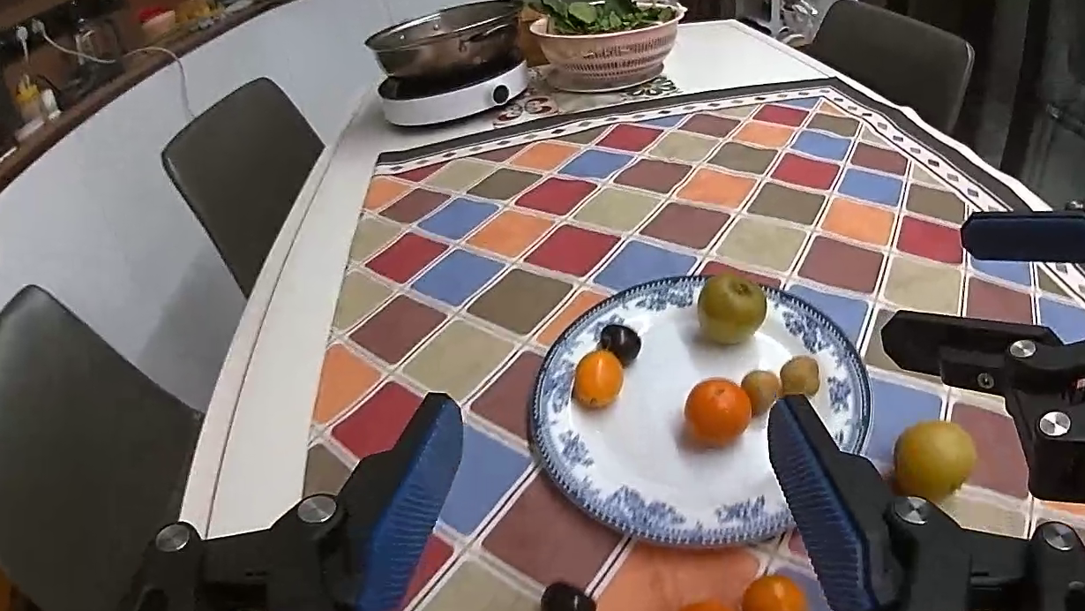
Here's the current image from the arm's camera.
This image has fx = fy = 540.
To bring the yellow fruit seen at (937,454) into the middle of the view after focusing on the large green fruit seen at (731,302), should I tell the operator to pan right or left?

Right

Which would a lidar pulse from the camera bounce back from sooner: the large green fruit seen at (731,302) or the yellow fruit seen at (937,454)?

The yellow fruit

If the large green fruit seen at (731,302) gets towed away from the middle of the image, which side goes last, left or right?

Left

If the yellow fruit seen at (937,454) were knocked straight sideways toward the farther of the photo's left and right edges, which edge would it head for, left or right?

Left

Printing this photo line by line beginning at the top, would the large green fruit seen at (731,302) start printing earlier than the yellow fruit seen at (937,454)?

Yes

